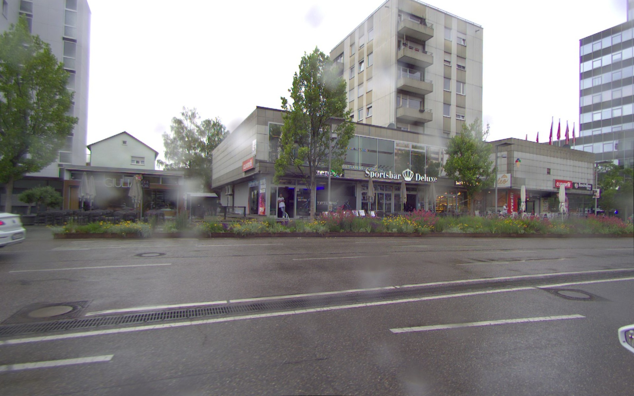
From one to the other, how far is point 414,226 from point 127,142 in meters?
54.1

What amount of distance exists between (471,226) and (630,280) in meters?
9.79

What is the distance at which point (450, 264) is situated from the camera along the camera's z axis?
8193mm

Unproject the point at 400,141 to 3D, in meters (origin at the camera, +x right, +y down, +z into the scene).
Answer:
(7.30, -5.13, 29.27)

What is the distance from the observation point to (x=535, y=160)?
32.9 metres

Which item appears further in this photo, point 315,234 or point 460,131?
point 460,131

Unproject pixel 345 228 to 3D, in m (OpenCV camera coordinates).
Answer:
(1.23, 1.25, 15.10)

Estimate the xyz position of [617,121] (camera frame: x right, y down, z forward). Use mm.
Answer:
(58542, -14925, 63774)

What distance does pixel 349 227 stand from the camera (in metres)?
15.1

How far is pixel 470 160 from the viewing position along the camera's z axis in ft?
87.4

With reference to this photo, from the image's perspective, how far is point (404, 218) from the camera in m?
16.2

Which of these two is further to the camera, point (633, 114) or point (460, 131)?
point (633, 114)

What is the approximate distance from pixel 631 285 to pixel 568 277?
1.01 m

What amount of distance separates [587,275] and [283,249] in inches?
298

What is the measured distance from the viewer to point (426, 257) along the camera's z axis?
30.3 feet

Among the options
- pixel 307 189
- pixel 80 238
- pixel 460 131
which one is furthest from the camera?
pixel 460 131

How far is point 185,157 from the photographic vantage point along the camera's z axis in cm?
6262

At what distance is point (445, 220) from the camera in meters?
16.7

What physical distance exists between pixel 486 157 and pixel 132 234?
32.2 meters

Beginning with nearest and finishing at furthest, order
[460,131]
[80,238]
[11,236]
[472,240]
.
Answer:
[11,236], [80,238], [472,240], [460,131]

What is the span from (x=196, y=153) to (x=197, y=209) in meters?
45.3

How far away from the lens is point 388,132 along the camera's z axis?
1128 inches
